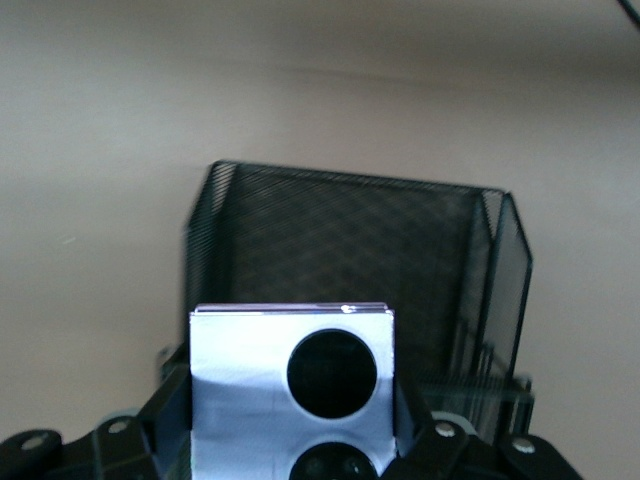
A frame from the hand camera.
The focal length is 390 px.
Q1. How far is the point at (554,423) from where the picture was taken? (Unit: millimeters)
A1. 426

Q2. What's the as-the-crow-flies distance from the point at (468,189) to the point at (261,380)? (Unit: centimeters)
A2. 31.1

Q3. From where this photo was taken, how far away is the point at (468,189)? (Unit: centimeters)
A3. 38.3

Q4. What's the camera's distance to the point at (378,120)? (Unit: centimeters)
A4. 37.5

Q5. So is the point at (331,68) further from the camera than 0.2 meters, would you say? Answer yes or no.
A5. yes

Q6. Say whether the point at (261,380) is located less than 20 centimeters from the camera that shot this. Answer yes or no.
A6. yes

